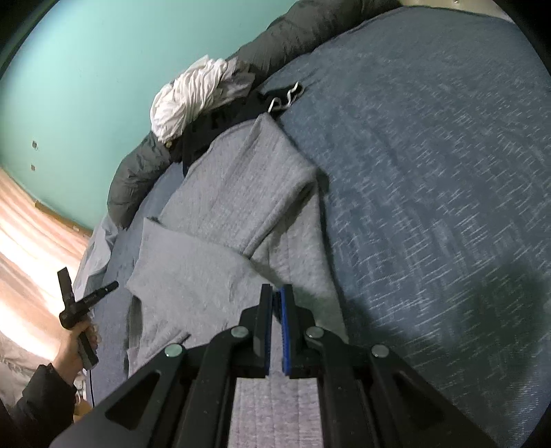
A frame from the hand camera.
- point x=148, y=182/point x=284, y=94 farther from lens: Point x=148, y=182
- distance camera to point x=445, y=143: 5.2 inches
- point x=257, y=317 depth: 3.7 inches
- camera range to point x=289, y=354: 2.8 inches
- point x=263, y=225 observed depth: 8.5 inches
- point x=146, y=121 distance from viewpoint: 37.3 inches
